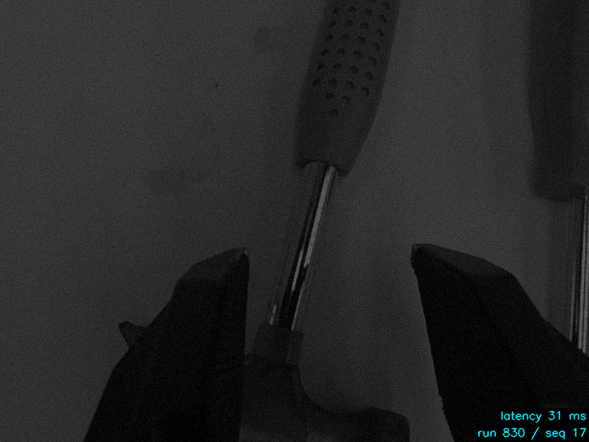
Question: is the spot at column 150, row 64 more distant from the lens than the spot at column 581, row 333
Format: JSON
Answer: {"estimate": true}

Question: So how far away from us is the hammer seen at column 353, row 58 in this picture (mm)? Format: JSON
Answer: {"estimate_mm": 128}

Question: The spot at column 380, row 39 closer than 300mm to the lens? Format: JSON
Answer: {"estimate": true}

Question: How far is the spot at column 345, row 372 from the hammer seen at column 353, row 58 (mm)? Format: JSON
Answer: {"estimate_mm": 80}

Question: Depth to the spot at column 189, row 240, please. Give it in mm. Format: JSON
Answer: {"estimate_mm": 124}

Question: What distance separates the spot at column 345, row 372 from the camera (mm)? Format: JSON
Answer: {"estimate_mm": 114}

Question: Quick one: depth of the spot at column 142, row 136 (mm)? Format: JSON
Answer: {"estimate_mm": 133}

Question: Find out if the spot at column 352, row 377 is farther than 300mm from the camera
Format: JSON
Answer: {"estimate": false}

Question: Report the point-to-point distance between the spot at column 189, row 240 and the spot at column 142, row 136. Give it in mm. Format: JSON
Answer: {"estimate_mm": 33}

